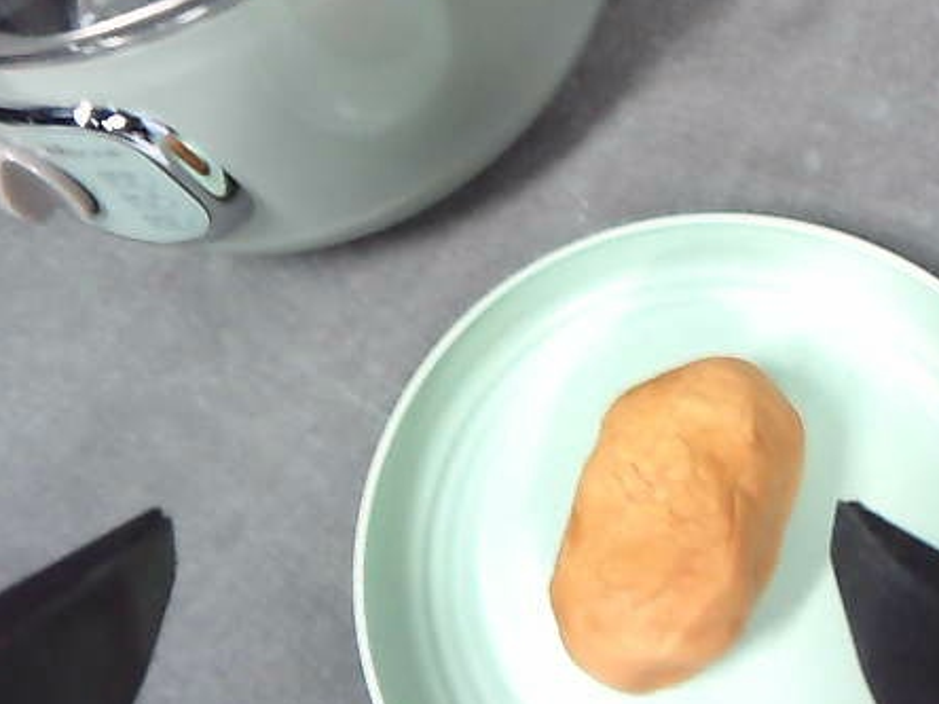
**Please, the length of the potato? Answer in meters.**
0.089

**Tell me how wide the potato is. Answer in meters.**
0.054

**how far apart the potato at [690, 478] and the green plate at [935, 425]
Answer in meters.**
0.085

